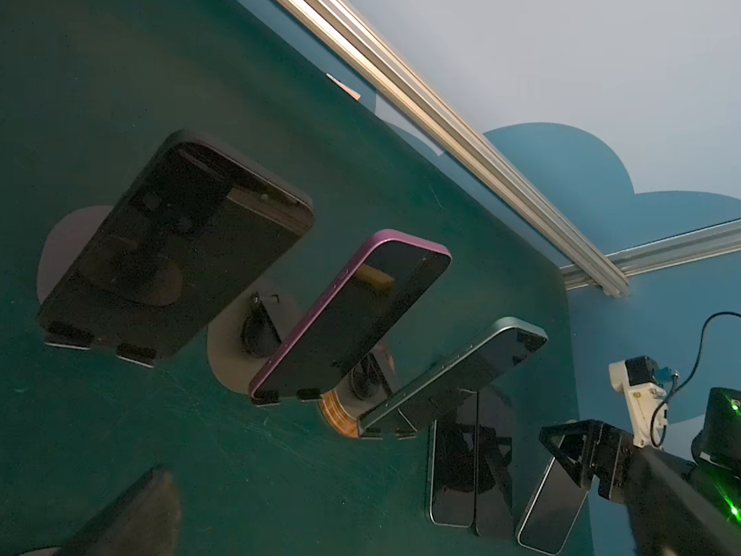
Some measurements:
To get the black phone @ x=452, y=453 to the purple phone @ x=398, y=264, which way does it have to go in the frame: down or up? Up
Can you tell me which way the gripper should slide sideways to avoid the black phone @ x=452, y=453? Left
Does the purple phone @ x=398, y=264 lie closer to the camera than the black phone @ x=452, y=453, or farther from it? Closer
